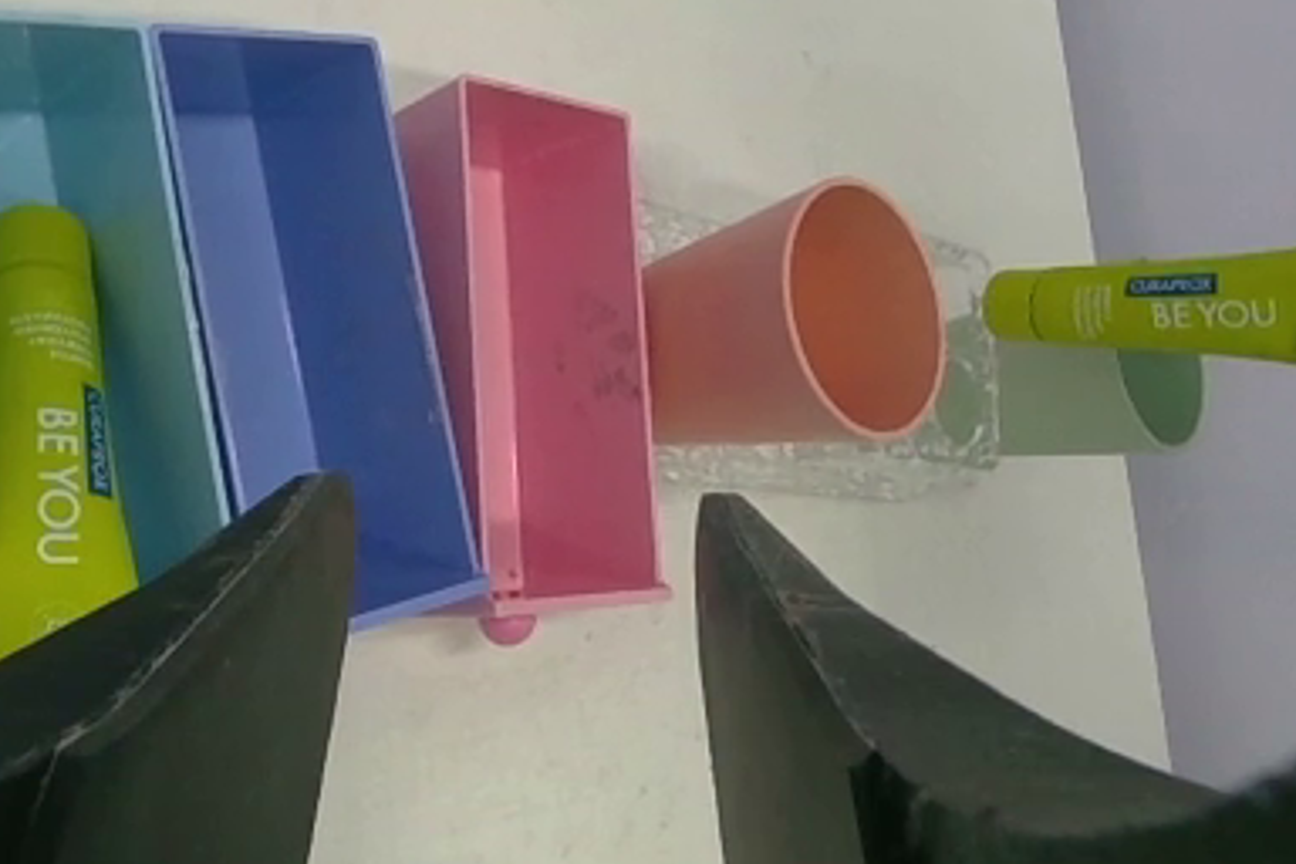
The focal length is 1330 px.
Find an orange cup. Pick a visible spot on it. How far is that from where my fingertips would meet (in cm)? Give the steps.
Where the fingertips would meet: pixel (518, 516), depth ≈ 14.9 cm
Orange cup: pixel (740, 339), depth ≈ 42.1 cm
Forward = object depth − fingertip depth = 42.1 − 14.9 = 27.2 cm
Right of the fingertips ≈ 6.1 cm
Down from the fingertips ≈ -2.5 cm
Straight-line distance = √(forward² + right² + down²) = √(27.2² + 6.1² + (-2.5)²) = 28.0 cm
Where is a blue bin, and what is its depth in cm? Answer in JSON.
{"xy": [325, 383], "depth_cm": 42.8}
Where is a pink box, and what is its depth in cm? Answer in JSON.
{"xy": [521, 194], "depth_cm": 49.6}
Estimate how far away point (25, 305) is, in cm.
34.0
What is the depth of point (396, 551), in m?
0.407
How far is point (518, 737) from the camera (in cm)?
47.5
